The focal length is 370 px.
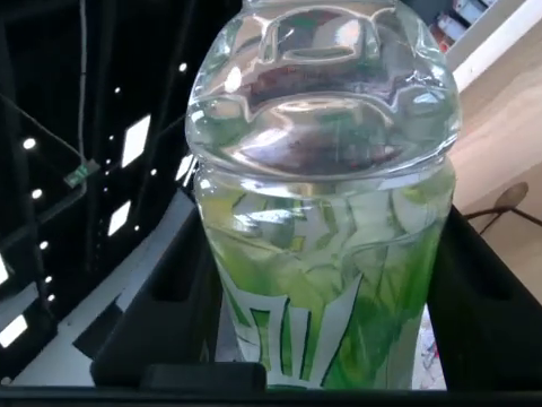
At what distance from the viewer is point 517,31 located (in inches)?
12.84

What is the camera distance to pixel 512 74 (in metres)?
0.389

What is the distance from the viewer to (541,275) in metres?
0.321

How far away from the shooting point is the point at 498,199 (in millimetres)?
459

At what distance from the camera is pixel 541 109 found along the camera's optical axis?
0.395 meters

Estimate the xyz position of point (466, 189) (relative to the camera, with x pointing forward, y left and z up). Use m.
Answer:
(0.502, -0.277, 0.020)

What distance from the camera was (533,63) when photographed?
14.69 inches

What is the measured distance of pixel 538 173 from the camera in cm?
42.1

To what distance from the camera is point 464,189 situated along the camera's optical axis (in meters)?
0.504

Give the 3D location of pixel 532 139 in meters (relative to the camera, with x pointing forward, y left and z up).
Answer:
(0.420, -0.314, 0.077)

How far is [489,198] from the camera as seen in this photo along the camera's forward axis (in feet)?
1.571

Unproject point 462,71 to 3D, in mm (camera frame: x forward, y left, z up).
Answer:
(362, -196, 135)
